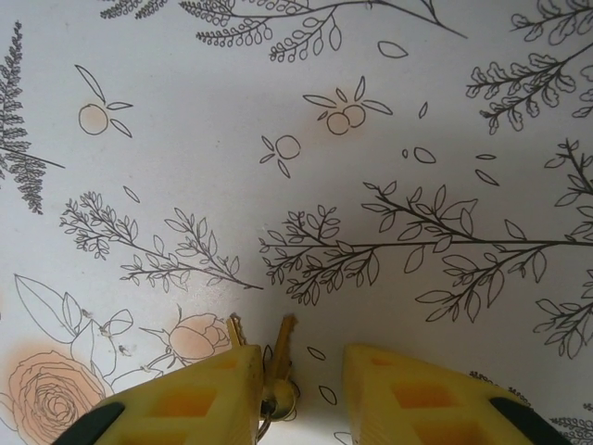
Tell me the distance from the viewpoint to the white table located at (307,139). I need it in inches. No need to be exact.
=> ~3 in
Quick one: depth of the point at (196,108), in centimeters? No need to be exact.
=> ~9 cm
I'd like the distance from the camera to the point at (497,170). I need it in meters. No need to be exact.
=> ~0.08 m
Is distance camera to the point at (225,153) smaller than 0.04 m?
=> no
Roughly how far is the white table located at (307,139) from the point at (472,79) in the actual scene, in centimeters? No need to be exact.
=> ~4 cm
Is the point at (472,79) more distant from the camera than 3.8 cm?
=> yes
